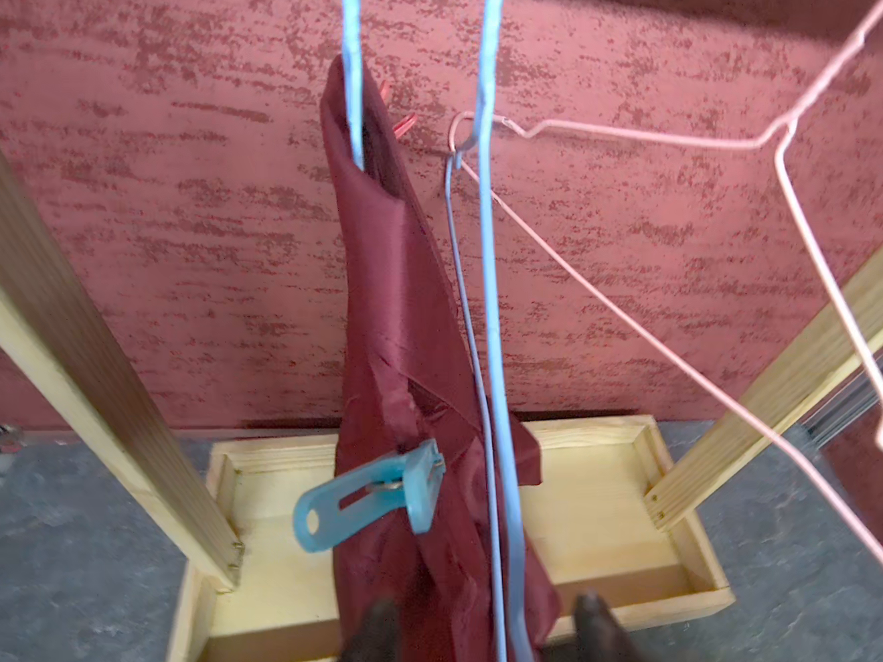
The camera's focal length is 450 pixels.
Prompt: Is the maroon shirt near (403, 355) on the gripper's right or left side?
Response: left

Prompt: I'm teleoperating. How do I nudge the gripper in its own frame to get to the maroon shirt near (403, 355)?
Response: left by 2.4 centimetres, then up by 3.1 centimetres, then forward by 5.4 centimetres

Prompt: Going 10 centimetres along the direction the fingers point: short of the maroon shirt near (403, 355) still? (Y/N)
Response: N

